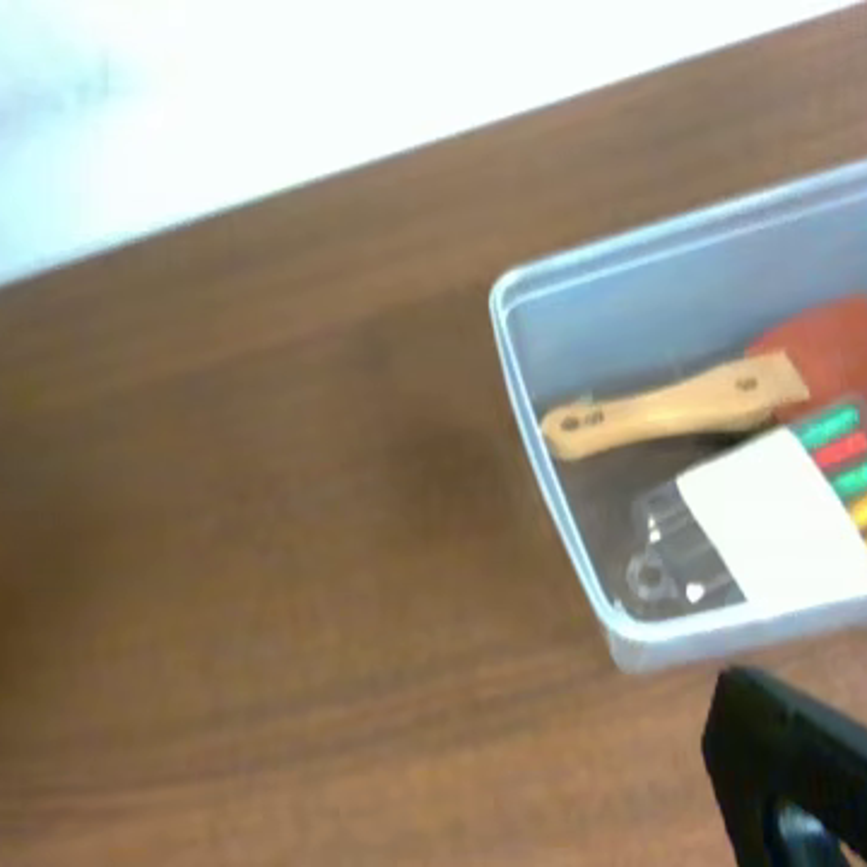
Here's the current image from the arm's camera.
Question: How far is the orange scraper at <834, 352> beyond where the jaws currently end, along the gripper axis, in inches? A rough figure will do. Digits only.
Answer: 12

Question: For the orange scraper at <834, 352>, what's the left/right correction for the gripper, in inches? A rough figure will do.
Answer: right by 10

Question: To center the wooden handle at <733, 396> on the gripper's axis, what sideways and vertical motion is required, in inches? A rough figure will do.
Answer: right by 8 and down by 3

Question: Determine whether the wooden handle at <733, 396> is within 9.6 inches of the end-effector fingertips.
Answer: No

